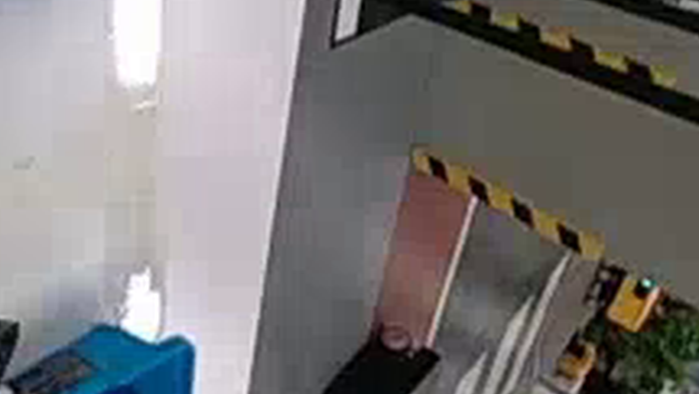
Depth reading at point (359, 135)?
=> 251cm
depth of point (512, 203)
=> 278cm
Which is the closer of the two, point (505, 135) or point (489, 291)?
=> point (505, 135)
